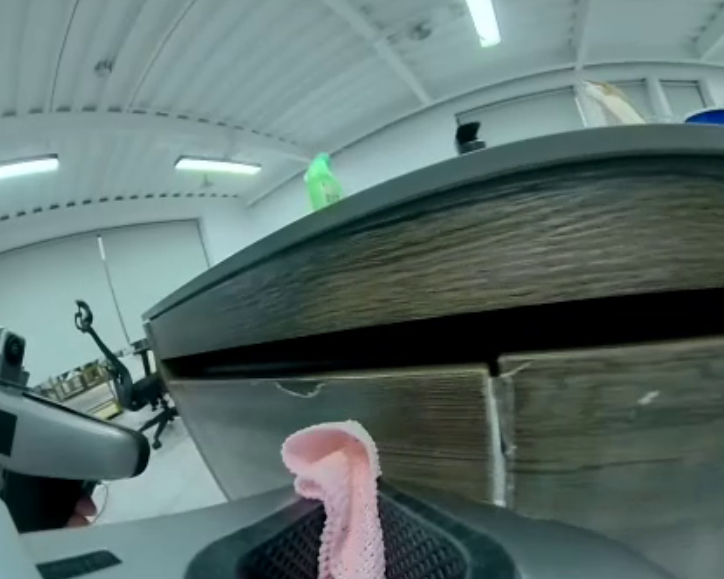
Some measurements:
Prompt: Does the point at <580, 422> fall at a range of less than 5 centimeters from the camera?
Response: No

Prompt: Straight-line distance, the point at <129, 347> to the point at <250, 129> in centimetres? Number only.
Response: 345.0

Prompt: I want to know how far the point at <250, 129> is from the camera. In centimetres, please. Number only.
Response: 314.5

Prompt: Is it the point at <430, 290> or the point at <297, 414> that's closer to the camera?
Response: point at <430, 290>

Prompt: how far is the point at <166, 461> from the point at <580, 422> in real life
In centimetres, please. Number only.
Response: 191.9

